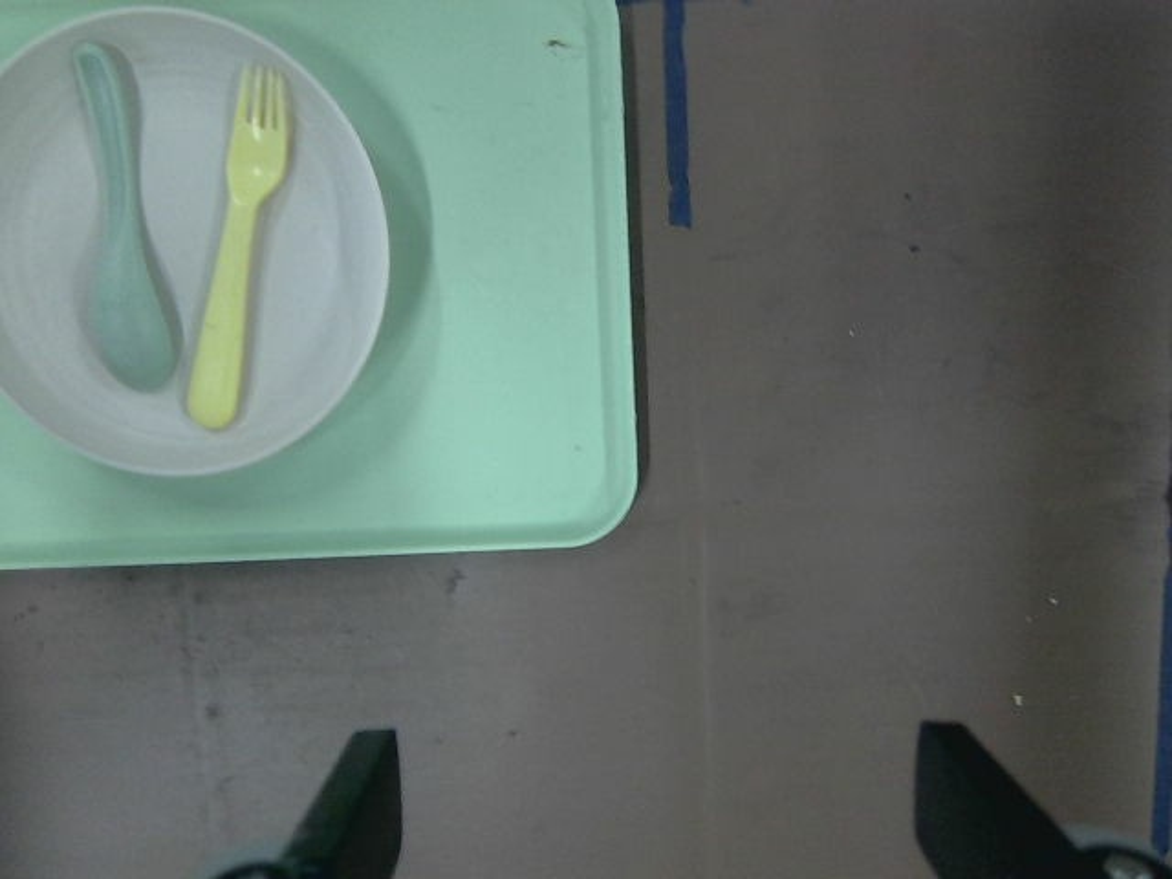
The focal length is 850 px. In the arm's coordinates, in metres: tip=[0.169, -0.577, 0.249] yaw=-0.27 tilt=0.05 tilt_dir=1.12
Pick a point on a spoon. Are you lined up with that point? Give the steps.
Spoon: at (132, 325)
Where the gripper would land: (615, 533)
Gap right in the picture ≈ -0.220 m
Gap up in the picture ≈ 0.105 m
Picture right, in the arm's axes = (cos(yaw), sin(yaw)) = (cos(-0.27), sin(-0.27)) = (0.964, -0.267)
Picture up, in the arm's axes = (-sin(yaw), cos(yaw)) = (0.267, 0.964)
Move = gap right × picture right + gap up × picture up = -0.220 × (0.964, -0.267) + 0.105 × (0.267, 0.964) = (-0.184, 0.160) m
New position = tip + move = (0.169, -0.577) + (-0.184, 0.160) = (-0.015, -0.417) m
Length of the move = √((-0.184)² + 0.160²) = 0.244 m
Lined up (within 0.02 m)? 0.244 ≥ 0.02, so no
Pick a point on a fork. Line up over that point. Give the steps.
Fork: at (259, 147)
Where the gripper would land: (615, 533)
Gap right in the picture ≈ -0.154 m
Gap up in the picture ≈ 0.181 m
Picture right, in the arm's axes = (cos(yaw), sin(yaw)) = (cos(-0.27), sin(-0.27)) = (0.964, -0.267)
Picture up, in the arm's axes = (-sin(yaw), cos(yaw)) = (0.267, 0.964)
Move = gap right × picture right + gap up × picture up = -0.154 × (0.964, -0.267) + 0.181 × (0.267, 0.964) = (-0.100, 0.216) m
New position = tip + move = (0.169, -0.577) + (-0.100, 0.216) = (0.069, -0.361) m
Length of the move = √((-0.100)² + 0.216²) = 0.238 m
Lined up before moving (within 0.02 m)? 0.238 ≥ 0.02, so no
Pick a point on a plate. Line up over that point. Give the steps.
Plate: at (323, 248)
Where the gripper would land: (615, 533)
Gap right in the picture ≈ -0.131 m
Gap up in the picture ≈ 0.138 m
Picture right, in the arm's axes = (cos(yaw), sin(yaw)) = (cos(-0.27), sin(-0.27)) = (0.964, -0.267)
Picture up, in the arm's axes = (-sin(yaw), cos(yaw)) = (0.267, 0.964)
Move = gap right × picture right + gap up × picture up = -0.131 × (0.964, -0.267) + 0.138 × (0.267, 0.964) = (-0.089, 0.168) m
New position = tip + move = (0.169, -0.577) + (-0.089, 0.168) = (0.080, -0.409) m
Length of the move = √((-0.089)² + 0.168²) = 0.190 m
Lined up before moving (within 0.02 m)? 0.190 ≥ 0.02, so no
